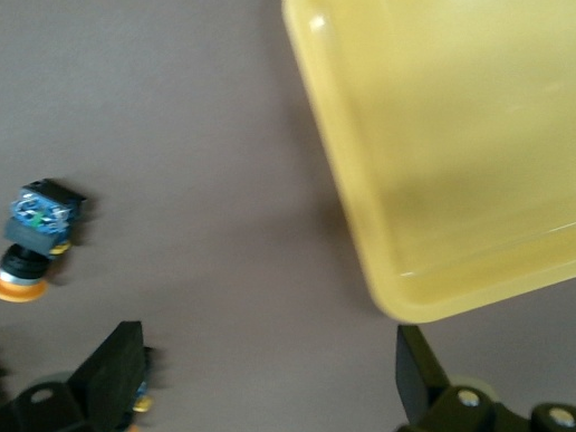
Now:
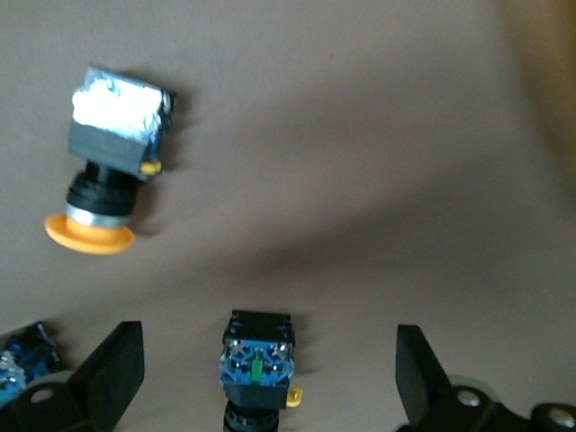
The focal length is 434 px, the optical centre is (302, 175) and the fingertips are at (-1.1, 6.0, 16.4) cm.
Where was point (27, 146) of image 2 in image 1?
out of view
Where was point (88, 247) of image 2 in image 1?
[9, 297]
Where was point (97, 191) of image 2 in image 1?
[20, 263]
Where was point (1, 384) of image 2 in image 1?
out of view
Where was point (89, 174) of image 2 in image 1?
[16, 251]
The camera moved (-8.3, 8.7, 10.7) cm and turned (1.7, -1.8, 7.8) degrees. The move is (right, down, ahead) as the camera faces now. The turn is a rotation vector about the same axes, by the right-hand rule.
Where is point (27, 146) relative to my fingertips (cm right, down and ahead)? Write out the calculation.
Same point in image 1: out of view, so can't triangulate
Depth by eye ≈ 21.5 cm
Right of the camera ≈ -13.8 cm
Down from the camera ≈ -1.5 cm
From the fingertips = (right, down, depth) − fingertips = (-13.8, -1.5, 21.5) − (-1.1, 6.0, 16.4) = (-12.7, -7.5, 5.1) cm
Would closing now pinch that exact spot? no
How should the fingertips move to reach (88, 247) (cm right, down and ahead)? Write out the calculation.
Same point in image 1: (9, 297)
Lens distortion: small
Without the rotation = (9, 297) rotated by (-1.7, 1.8, -7.8) degrees = (45, 346)
Disparity in y = 346 − 247 = 99 px
Pixels from centre = 346 − 175 = 171 px
Depth = (focal length × move down − pixels from centre × move ahead) / disparity = (434 × 8.7 − 171 × 10.7) / 99 = (3775.8 − 1829.7) / 99 = 1946.1 / 99 = 19.7 cm
Right of the camera = (x − centre x) × depth / focal length = (88 − 302) × 19.7 / 434 = -9.7 cm
Down from the camera = (y − centre y) × depth / focal length = (247 − 175) × 19.7 / 434 = 3.3 cm
From the fingertips = (right, down, depth) − fingertips = (-9.7, 3.3, 19.7) − (-1.1, 6.0, 16.4) = (-8.6, -2.7, 3.3) cm
Would closing now pinch that exact spot? no
